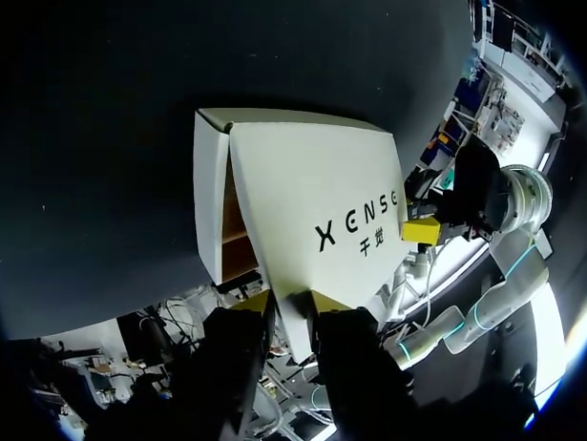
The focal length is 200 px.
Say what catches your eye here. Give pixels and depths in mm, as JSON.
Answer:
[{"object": "lid", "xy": [319, 203], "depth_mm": 108}]

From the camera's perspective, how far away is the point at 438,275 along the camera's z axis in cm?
400.6

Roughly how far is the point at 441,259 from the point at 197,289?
16.549ft

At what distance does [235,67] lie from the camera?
0.298ft

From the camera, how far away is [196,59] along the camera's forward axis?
7.3 centimetres

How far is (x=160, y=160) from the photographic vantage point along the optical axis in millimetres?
104

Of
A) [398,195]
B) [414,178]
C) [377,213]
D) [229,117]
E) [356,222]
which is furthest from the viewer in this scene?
[414,178]

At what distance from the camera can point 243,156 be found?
80 mm

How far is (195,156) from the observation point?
113mm

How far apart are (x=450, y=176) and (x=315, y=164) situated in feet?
14.699

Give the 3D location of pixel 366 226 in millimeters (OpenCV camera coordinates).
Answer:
(55, 5, 147)

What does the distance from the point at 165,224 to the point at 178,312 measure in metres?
1.240

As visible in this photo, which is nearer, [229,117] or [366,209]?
[229,117]

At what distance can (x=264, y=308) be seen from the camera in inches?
3.41

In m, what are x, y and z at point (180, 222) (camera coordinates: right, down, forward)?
(-0.094, 0.002, 0.150)

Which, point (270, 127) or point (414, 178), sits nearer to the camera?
point (270, 127)

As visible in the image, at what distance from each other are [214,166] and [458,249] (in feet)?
17.143

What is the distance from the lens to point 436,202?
213 mm
